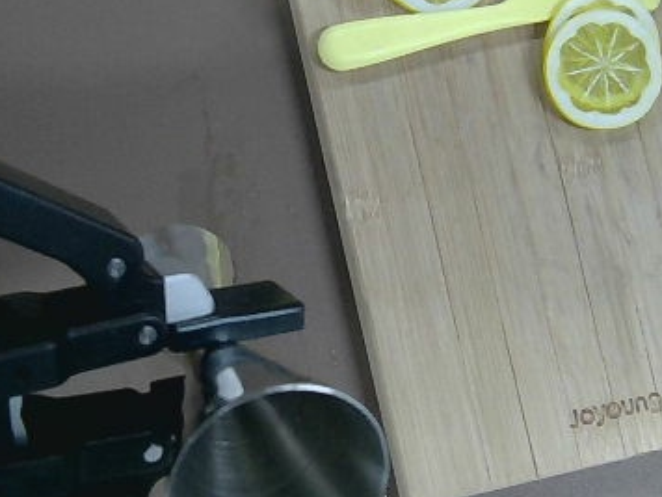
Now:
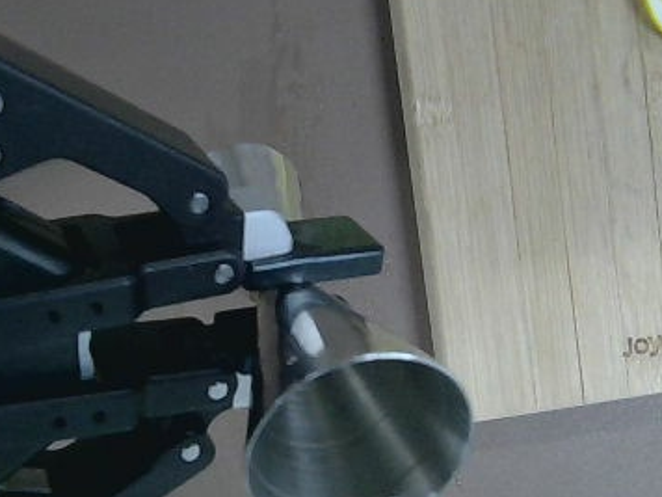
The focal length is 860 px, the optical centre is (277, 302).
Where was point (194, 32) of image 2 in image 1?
[132, 149]
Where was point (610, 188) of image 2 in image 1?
[538, 267]
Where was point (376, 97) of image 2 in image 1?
[309, 198]
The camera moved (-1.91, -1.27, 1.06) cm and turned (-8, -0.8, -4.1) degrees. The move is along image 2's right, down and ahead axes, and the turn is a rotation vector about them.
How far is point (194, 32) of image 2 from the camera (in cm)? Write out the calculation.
Match in image 1: (132, 149)
Lens distortion: small
Without the rotation = (132, 149) rotated by (8, 0.8, 4.1) degrees = (155, 12)
Disparity in x = 155 - 194 = -39 px
Pixels from centre = 155 - 277 = -122 px
Depth = (focal length × move right - pixels from centre × move ahead) / disparity = (860 × (-1.91) - (-122) × 1.06) / (-39) = (-1642.6 - (-129.32)) / (-39) = -1513.28 / (-39) = 38.8 cm
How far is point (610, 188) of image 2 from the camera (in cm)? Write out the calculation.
Match in image 1: (538, 267)
Lens distortion: small
Without the rotation = (538, 267) rotated by (8, 0.8, 4.1) degrees = (561, 165)
Disparity in x = 561 - 610 = -49 px
Pixels from centre = 561 - 277 = 284 px
Depth = (focal length × move right - pixels from centre × move ahead) / disparity = (860 × (-1.91) - 284 × 1.06) / (-49) = (-1642.6 - 301.04) / (-49) = -1943.64 / (-49) = 39.7 cm
